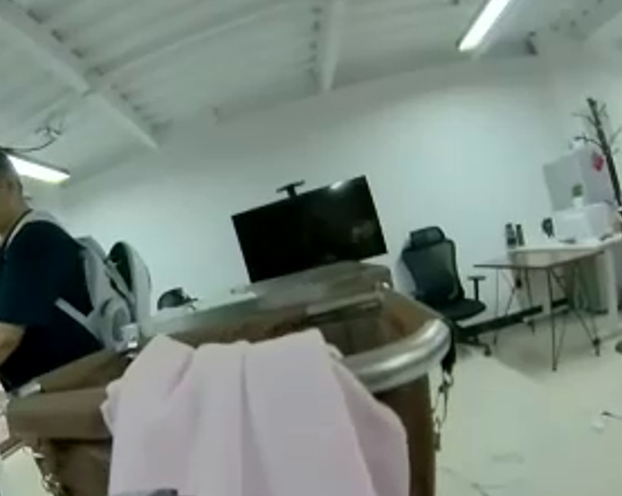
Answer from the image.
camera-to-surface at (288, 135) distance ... 350 centimeters
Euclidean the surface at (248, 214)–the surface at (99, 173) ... 190 centimeters
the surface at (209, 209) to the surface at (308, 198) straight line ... 104 centimeters
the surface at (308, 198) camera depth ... 302 centimeters
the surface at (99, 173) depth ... 333 centimeters
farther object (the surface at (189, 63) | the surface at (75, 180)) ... the surface at (75, 180)
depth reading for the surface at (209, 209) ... 337 centimeters
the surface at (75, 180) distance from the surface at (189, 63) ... 199 centimeters
